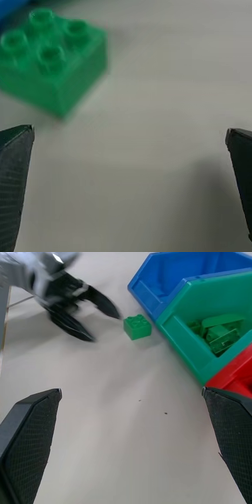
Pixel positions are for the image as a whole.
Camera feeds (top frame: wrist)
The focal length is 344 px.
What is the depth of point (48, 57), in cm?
12.6
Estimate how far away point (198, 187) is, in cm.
10.5
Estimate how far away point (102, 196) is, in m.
0.107
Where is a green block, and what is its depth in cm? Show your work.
Pixel: (48, 68)
Endpoints: (2, 35), (95, 81)
Apparent span = √((95 - 2)² + (81 - 35)²) = 104 px
Physical span ≈ 4.0 cm
Distance = focal length × physical span / apparent span = 344 × 4.0 / 104 = 13.2 cm
